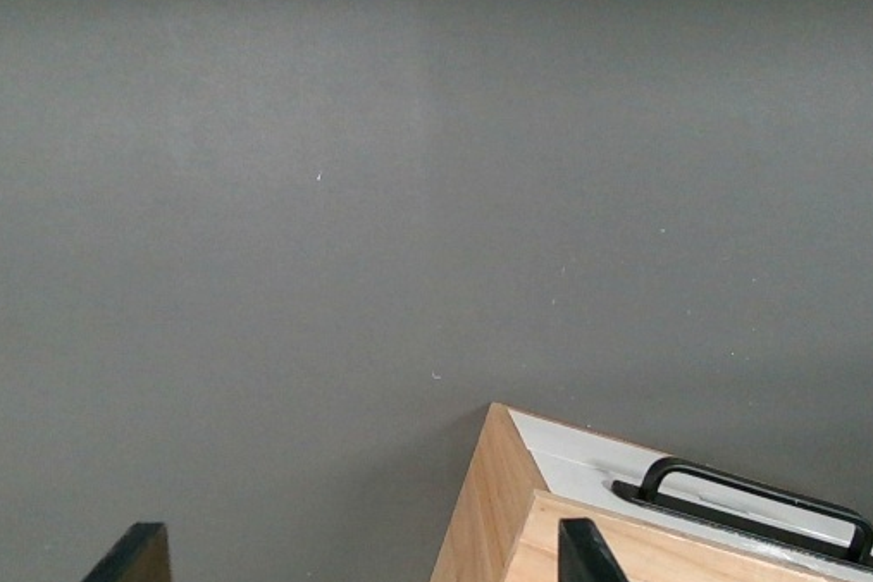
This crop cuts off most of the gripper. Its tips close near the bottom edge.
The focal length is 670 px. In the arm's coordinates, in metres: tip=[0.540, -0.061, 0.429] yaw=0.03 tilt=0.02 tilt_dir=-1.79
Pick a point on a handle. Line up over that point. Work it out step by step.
Handle: at (784, 496)
Going straight down, the gripper lands at: (400, 328)
Offset right in the image ≈ 0.263 m
Offset up in the image ≈ -0.099 m
Image right, in the arm's axes = (cos(yaw), sin(yaw)) = (cos(0.03), sin(0.03)) = (1.000, 0.030)
Image up, in the arm's axes = (-sin(yaw), cos(yaw)) = (-0.030, 1.000)
Move = offset right · image right + offset up · image up = 0.263 · (1.000, 0.030) + (-0.099) · (-0.030, 1.000) = (0.266, -0.091) m
New position = tip + move = (0.540, -0.061) + (0.266, -0.091) = (0.806, -0.152) m
Length of the move = √(0.266² + (-0.091)²) = 0.281 m
Already lined up (within 0.02 m)? 0.281 ≥ 0.02, so no
